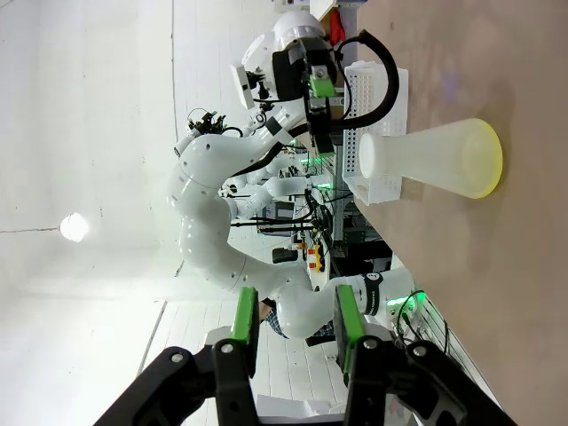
Input: At what distance from the camera does the point at <511, 18> appear? Give it in m.
Output: 0.25
Input: What is the depth value of the point at <123, 180>? Give it in m.
Output: 4.24
Input: Tell me how far it is between the point at <123, 180> and the point at <427, 142>. Give it in m.
Output: 4.67
Input: The point at <505, 49> and the point at <53, 135>: distance? Give it in m.
Output: 5.11
Input: How far away does the point at <61, 41> sit from the point where this was shot? Give it in m.
Output: 3.17
Input: How much extra distance from the camera does the point at <169, 147> have compared with the point at <505, 49>? Give it in m.
Output: 3.90
Input: From this vantage point, how far off is the point at <53, 135>? Give it in m.
Output: 3.70
Input: Taking 0.2 m as the threshold, is the point at <427, 142> beyond it from the camera?
Output: Yep
